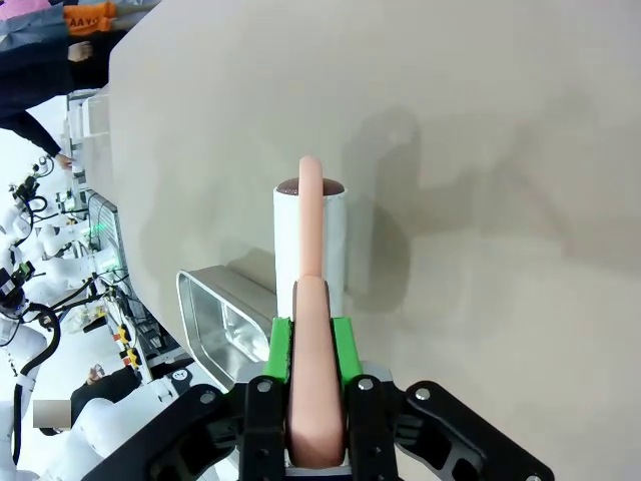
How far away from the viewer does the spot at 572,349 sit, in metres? 0.16 m
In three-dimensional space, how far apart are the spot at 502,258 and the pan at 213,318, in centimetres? 35 cm
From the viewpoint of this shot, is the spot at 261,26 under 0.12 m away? nope
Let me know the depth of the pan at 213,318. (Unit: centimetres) 43 cm
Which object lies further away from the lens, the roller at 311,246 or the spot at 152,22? the spot at 152,22
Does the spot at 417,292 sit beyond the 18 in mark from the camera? nope
